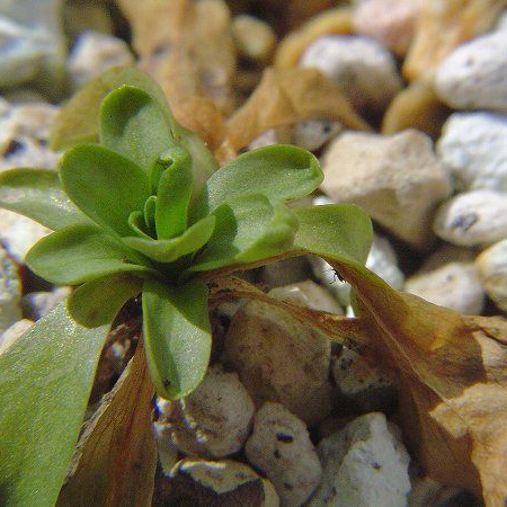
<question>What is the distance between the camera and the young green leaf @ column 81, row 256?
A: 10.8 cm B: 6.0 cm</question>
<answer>B</answer>
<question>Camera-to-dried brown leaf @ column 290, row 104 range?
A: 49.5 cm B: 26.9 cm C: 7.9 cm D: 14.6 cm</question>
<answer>C</answer>
